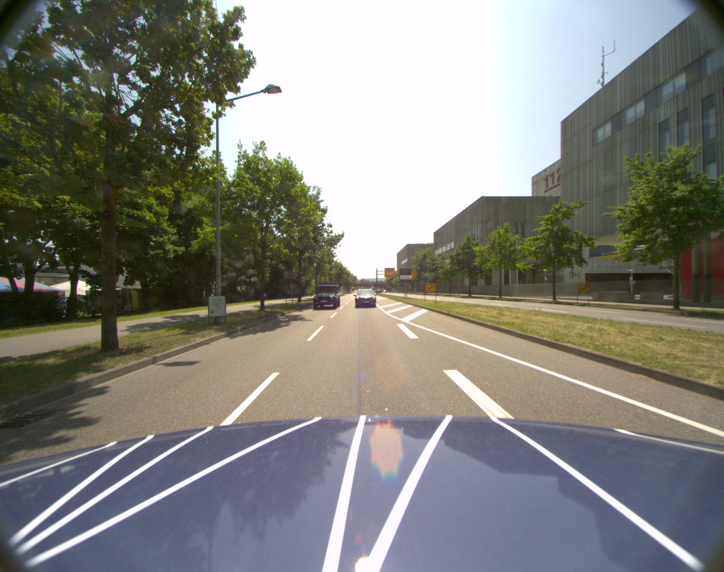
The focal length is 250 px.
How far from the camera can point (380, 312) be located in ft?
56.4

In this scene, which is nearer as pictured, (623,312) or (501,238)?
(623,312)

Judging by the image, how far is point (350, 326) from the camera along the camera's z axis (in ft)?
36.1

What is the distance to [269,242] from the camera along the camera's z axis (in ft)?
50.3

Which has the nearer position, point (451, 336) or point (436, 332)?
point (451, 336)

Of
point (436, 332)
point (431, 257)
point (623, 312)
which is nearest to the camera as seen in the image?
point (436, 332)

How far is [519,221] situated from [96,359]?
6580 cm

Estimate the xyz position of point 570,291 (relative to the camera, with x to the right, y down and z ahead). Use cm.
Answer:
(2636, 34, 3232)

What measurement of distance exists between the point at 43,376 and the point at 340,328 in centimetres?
770

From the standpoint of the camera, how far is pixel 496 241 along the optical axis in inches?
1377

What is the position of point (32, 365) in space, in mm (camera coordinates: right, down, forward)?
(-7212, 1667, 5538)

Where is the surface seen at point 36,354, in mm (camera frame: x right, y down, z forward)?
(-8303, 1662, 6451)

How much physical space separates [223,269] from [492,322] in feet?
91.7

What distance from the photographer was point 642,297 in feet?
78.9

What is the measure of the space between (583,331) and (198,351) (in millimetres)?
11322

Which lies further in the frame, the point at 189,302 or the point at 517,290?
the point at 517,290

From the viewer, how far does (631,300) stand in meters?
25.3

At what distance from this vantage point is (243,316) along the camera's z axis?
1456 cm

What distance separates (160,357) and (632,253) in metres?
27.1

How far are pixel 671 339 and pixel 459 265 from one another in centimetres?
4015

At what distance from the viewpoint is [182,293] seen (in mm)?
23207

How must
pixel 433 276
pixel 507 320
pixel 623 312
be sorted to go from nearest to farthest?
pixel 507 320 → pixel 623 312 → pixel 433 276

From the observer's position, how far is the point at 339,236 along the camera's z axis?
25.1 metres
